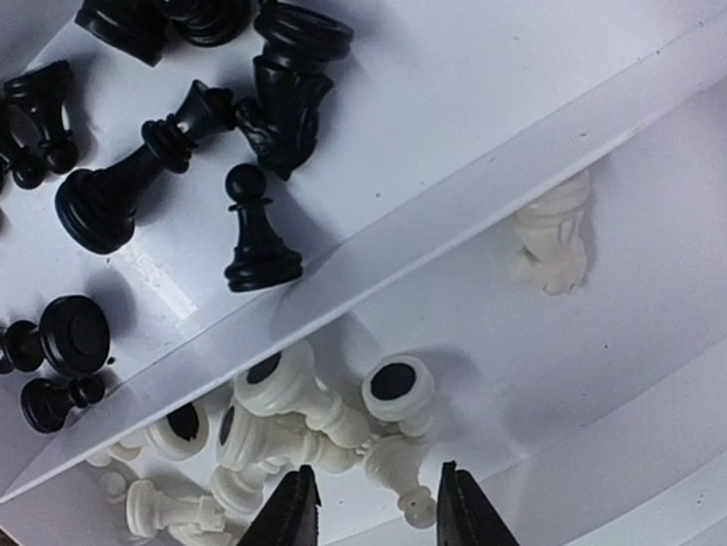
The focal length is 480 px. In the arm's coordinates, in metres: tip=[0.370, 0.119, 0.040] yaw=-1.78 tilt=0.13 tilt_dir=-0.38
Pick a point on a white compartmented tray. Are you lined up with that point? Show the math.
White compartmented tray: at (602, 21)
Where the gripper would land: (376, 443)
Gap right in the image: about 0.047 m
Gap up in the image: about 0.096 m
Image right, in the arm's axes = (cos(yaw), sin(yaw)) = (cos(-1.78), sin(-1.78)) = (-0.208, -0.978)
Image up, in the arm's axes = (-sin(yaw), cos(yaw)) = (0.978, -0.208)
Move = gap right * image right + gap up * image up = 0.047 * (-0.208, -0.978) + 0.096 * (0.978, -0.208) = (0.084, -0.066) m
New position = tip + move = (0.370, 0.119) + (0.084, -0.066) = (0.454, 0.053) m
Distance to move = sqrt(0.084^2 + (-0.066)^2) = 0.107 m
Lined up (within 0.02 m)? 0.107 >= 0.02, so no
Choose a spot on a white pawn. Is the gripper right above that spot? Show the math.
White pawn: at (281, 386)
Where the gripper would land: (376, 443)
Gap right in the image: about -0.019 m
Gap up in the image: about 0.024 m
Image right, in the arm's axes = (cos(yaw), sin(yaw)) = (cos(-1.78), sin(-1.78)) = (-0.208, -0.978)
Image up, in the arm's axes = (-sin(yaw), cos(yaw)) = (0.978, -0.208)
Move = gap right * image right + gap up * image up = -0.019 * (-0.208, -0.978) + 0.024 * (0.978, -0.208) = (0.027, 0.014) m
New position = tip + move = (0.370, 0.119) + (0.027, 0.014) = (0.397, 0.133) m
Distance to move = sqrt(0.027^2 + 0.014^2) = 0.030 m
Lined up (within 0.02 m)? 0.030 >= 0.02, so no
